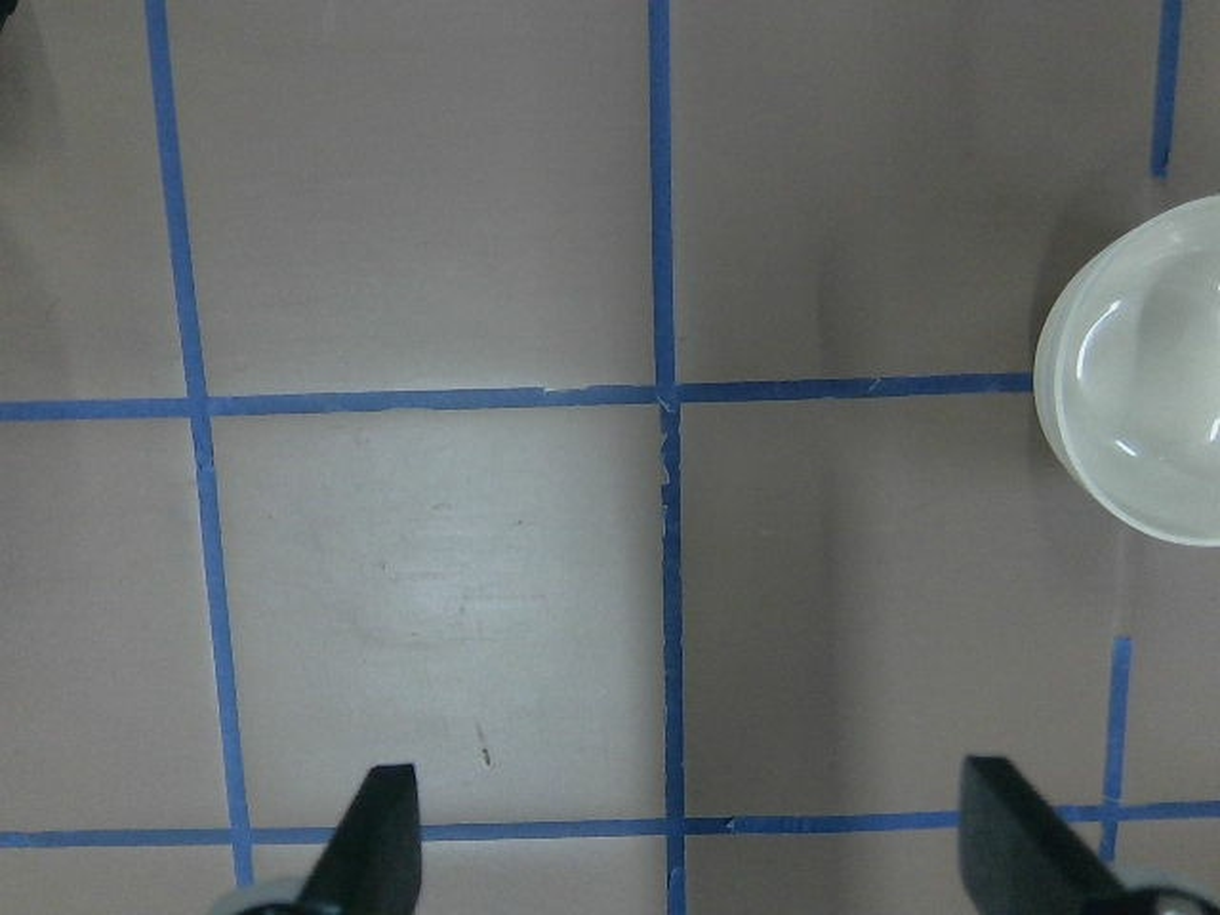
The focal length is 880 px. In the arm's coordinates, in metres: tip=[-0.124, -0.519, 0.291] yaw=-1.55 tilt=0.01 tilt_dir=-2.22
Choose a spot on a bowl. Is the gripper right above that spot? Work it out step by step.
Bowl: at (1129, 344)
Spot straight below the gripper: (640, 503)
Error right in the image ≈ 0.247 m
Error up in the image ≈ 0.078 m
Image right, in the arm's axes = (cos(yaw), sin(yaw)) = (cos(-1.55), sin(-1.55)) = (0.021, -1.000)
Image up, in the arm's axes = (-sin(yaw), cos(yaw)) = (1.000, 0.021)
Move = error right · image right + error up · image up = 0.247 · (0.021, -1.000) + 0.078 · (1.000, 0.021) = (0.083, -0.245) m
New position = tip + move = (-0.124, -0.519) + (0.083, -0.245) = (-0.041, -0.764) m
Length of the move = √(0.083² + (-0.245)²) = 0.259 m
Lined up (within 0.02 m)? 0.259 ≥ 0.02, so no
